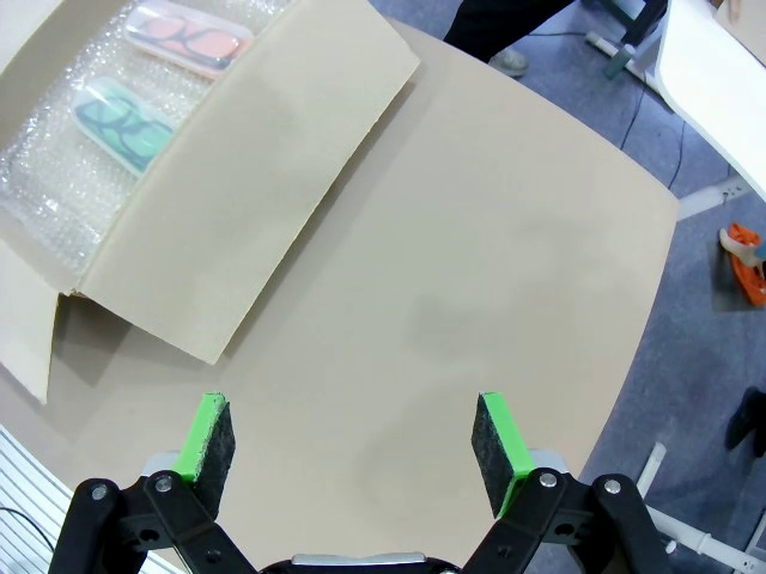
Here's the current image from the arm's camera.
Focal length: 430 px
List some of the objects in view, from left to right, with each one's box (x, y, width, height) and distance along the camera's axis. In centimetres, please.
1. clear bubble wrap: [0, 0, 292, 277], 34.6 cm
2. cardboard box: [0, 0, 419, 402], 30.1 cm
3. white table: [0, 24, 677, 542], 38.9 cm
4. pink plastic case: [124, 0, 130, 79], 35.7 cm
5. white table: [655, 0, 111, 216], 47.2 cm
6. orange shoe: [719, 222, 47, 84], 138.7 cm

